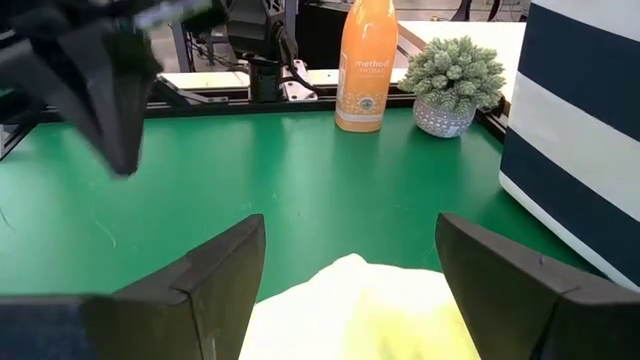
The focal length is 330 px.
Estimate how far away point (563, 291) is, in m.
0.059
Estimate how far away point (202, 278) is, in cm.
6.4
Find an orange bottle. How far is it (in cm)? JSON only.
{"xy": [370, 33], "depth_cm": 42.9}
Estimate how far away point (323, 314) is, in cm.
27.4
